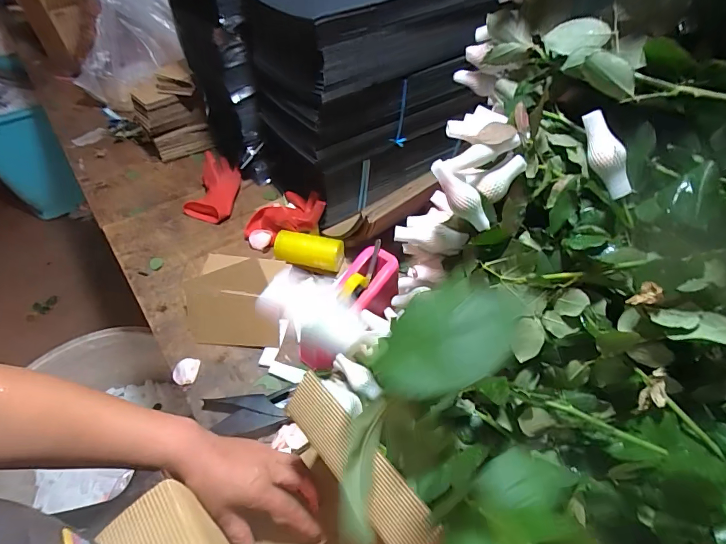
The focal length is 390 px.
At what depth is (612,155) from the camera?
368mm

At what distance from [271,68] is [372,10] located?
0.23 meters

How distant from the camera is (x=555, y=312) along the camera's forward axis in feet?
1.28

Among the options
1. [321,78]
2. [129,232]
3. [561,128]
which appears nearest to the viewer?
[561,128]

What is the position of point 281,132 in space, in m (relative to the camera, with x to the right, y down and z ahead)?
(-0.155, -0.270, 0.762)

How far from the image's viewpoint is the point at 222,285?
658 millimetres

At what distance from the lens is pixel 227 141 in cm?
111.7

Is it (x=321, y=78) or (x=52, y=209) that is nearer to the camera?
(x=321, y=78)

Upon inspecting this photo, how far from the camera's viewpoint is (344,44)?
559 mm

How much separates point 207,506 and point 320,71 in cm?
57.7

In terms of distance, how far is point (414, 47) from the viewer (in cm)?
66.3

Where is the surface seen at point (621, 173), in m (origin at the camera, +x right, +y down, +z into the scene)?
(0.255, -0.097, 0.374)

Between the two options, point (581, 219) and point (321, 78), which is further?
point (321, 78)

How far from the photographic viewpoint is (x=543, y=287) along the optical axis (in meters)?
0.39

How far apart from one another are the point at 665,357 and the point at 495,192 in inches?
8.60

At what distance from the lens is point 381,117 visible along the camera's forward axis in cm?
70.3

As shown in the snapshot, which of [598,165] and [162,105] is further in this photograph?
[162,105]

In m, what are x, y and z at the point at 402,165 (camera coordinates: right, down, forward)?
(0.087, -0.232, 0.846)

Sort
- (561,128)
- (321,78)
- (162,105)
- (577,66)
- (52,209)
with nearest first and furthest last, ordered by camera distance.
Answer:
(577,66) < (561,128) < (321,78) < (162,105) < (52,209)

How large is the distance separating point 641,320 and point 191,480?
1.528 ft

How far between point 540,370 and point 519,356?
1.35 inches

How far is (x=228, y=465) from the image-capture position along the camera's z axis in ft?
1.40

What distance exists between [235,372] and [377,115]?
0.50m
